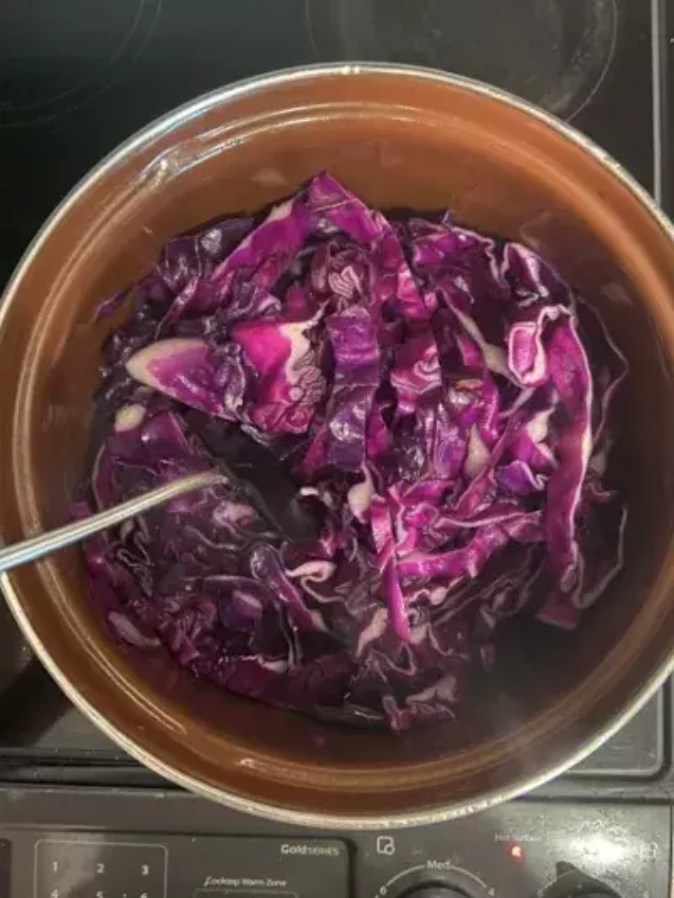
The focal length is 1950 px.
How far away from the viewer does the shredded red cabbage at (369, 437) sit? (in cm) Roughly is fine.
Answer:
69
Please report the distance between the lens and the spot at (36, 568). (in cm) Roughly is fine.
Answer:
65
What depth does the camera see the spot at (51, 770) at? (in cm) Roughly is fine.
Answer:
69
At what distance from the camera does the spot at (120, 489) appear? (in cm) Roughly is fine.
Answer:
69
